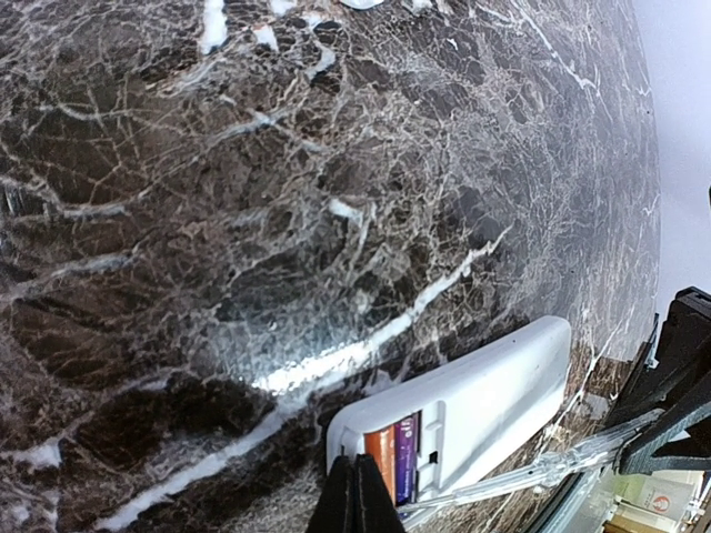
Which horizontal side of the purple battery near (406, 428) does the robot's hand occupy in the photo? left
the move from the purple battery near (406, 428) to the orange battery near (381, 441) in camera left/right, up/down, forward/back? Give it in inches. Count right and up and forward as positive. [-0.3, -0.1, -0.2]
